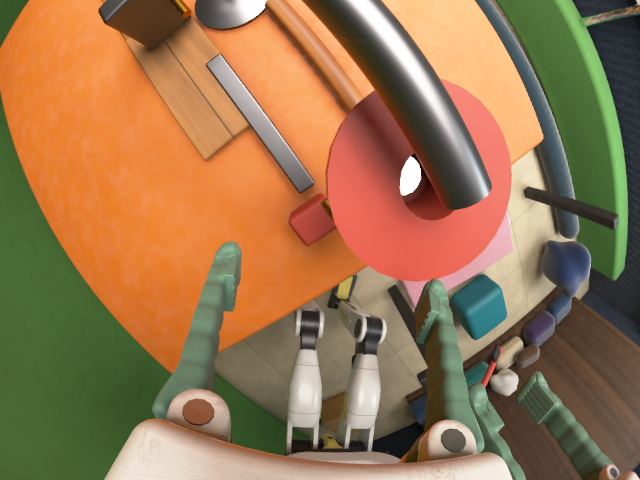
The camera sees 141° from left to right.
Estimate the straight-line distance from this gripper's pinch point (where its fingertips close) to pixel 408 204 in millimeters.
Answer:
133

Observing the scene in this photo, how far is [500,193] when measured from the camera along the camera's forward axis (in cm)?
19.0

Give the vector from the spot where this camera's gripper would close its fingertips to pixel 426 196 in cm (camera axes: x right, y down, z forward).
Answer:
(10.1, -7.3, 7.4)

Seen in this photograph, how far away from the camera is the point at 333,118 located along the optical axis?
41.6 centimetres

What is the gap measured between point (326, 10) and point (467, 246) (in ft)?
0.68

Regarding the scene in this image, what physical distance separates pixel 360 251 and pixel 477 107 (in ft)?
0.51

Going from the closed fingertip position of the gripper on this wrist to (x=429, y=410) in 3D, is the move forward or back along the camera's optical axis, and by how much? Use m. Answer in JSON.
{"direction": "back", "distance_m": 0.089}

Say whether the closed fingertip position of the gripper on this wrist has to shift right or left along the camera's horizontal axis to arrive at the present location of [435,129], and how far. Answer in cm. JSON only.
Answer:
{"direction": "right", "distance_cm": 5.1}

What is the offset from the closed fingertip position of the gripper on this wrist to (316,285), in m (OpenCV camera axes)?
(-0.015, 0.063, 0.345)

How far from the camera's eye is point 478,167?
121 mm

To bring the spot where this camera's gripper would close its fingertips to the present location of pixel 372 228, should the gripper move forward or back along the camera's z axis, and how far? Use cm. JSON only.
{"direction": "forward", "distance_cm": 2.1}

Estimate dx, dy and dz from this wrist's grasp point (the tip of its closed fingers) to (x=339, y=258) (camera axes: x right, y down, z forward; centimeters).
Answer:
(3.0, 0.7, 32.8)

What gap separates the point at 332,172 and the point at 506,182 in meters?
0.16

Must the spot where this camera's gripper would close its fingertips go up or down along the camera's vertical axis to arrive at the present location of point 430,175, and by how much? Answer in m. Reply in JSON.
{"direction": "up", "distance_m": 0.066}

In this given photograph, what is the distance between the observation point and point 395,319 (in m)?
1.44

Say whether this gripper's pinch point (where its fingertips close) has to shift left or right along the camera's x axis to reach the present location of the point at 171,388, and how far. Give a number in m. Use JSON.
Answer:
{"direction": "left", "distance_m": 0.054}

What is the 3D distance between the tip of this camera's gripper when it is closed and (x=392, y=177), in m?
0.09

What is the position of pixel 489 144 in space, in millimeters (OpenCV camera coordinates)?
(143, -80, 176)

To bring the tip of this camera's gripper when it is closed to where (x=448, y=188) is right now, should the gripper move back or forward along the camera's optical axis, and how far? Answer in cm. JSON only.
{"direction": "back", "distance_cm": 4.3}

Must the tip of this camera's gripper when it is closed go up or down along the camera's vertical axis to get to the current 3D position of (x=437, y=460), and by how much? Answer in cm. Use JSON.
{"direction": "down", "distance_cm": 2.8}
